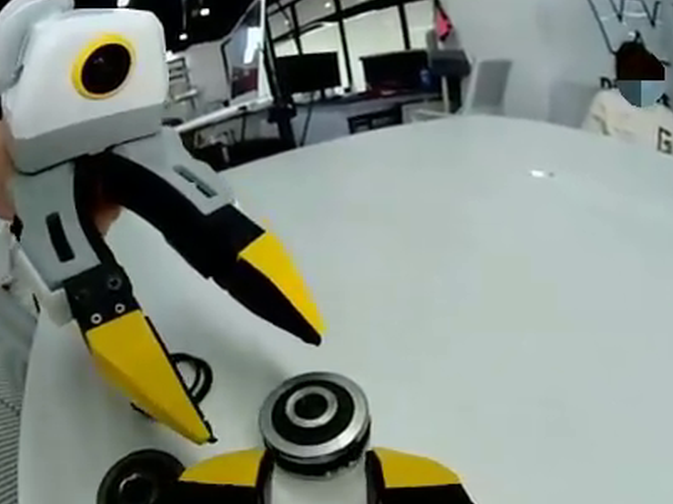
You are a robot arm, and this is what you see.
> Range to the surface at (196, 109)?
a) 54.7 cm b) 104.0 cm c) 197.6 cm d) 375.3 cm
d
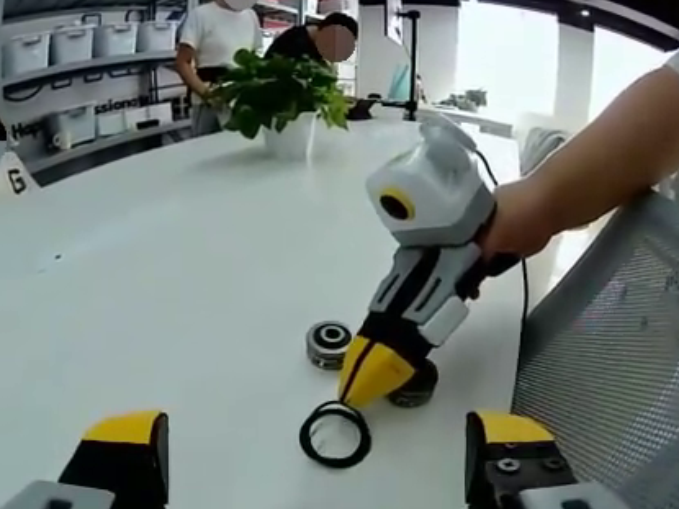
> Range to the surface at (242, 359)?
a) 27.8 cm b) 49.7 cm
a
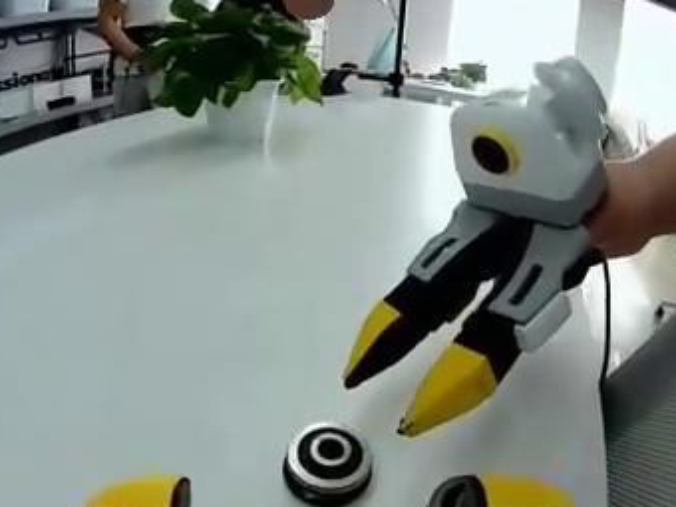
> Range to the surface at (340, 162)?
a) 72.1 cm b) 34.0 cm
a
